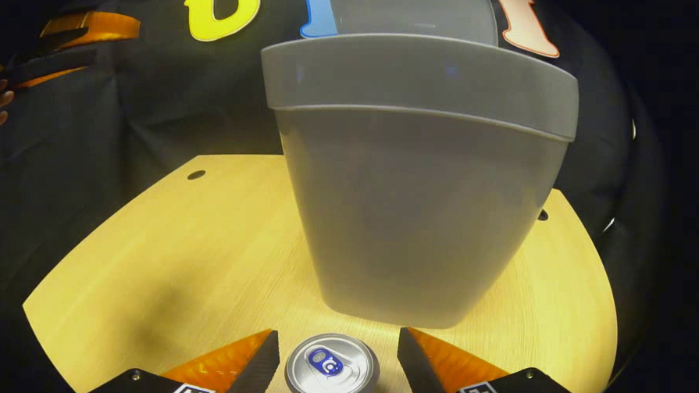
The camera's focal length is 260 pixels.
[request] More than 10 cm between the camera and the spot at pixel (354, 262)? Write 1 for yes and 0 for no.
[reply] 1
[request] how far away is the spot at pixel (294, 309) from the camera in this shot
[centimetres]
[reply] 25.2 cm from the camera.
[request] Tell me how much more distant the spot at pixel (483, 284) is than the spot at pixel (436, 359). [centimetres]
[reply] That's about 7.2 cm.
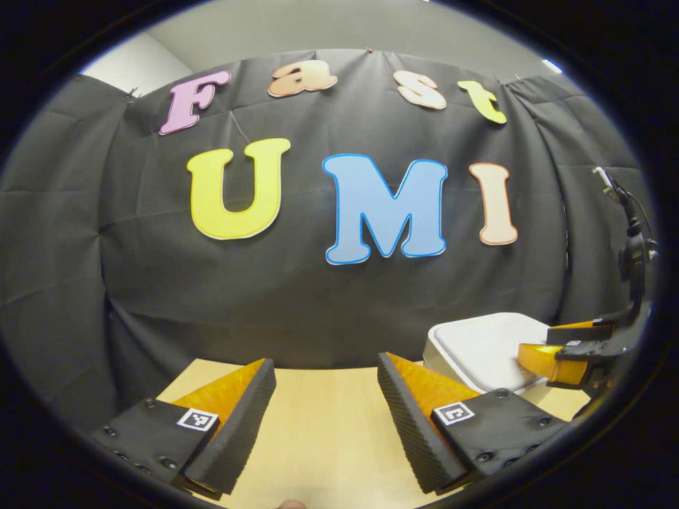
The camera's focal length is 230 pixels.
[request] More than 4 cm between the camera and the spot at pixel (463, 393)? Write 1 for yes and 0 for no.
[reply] 1
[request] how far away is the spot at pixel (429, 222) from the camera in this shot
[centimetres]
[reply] 65.3 cm from the camera.
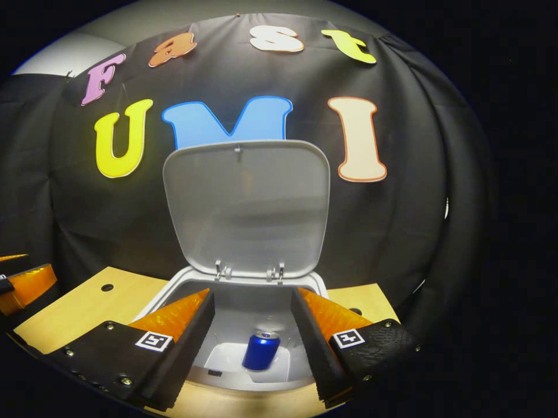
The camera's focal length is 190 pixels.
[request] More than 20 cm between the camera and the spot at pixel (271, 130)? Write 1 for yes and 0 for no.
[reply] 1
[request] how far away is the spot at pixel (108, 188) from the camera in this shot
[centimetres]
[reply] 40.1 cm from the camera.
